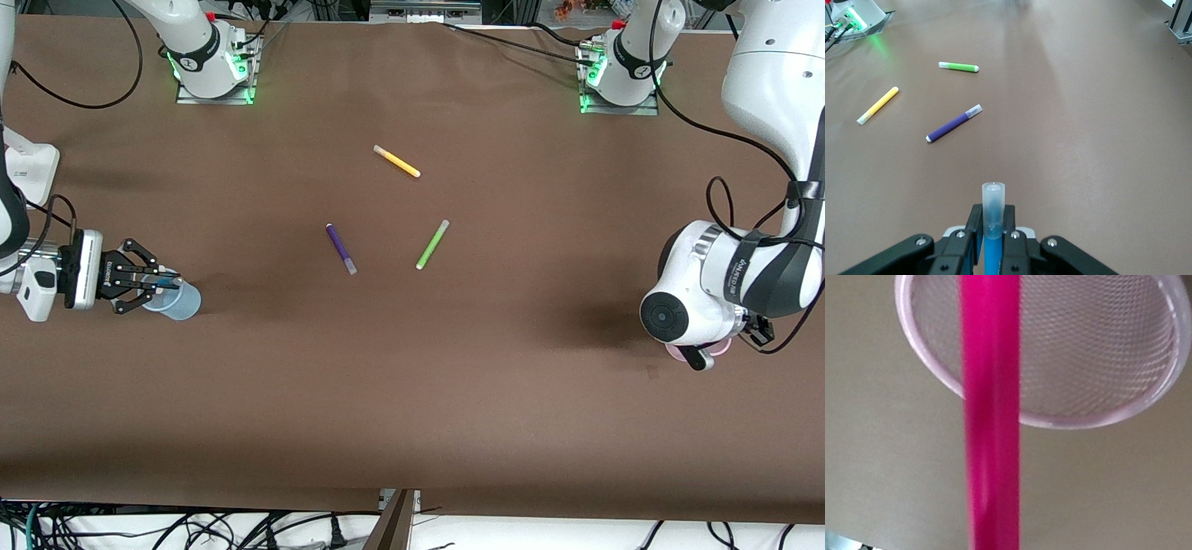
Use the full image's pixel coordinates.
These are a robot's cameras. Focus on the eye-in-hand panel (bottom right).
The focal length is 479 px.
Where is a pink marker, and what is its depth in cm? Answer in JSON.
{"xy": [991, 427], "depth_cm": 10.1}
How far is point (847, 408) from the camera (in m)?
0.38
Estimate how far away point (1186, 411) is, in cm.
29.8
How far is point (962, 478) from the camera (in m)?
0.45
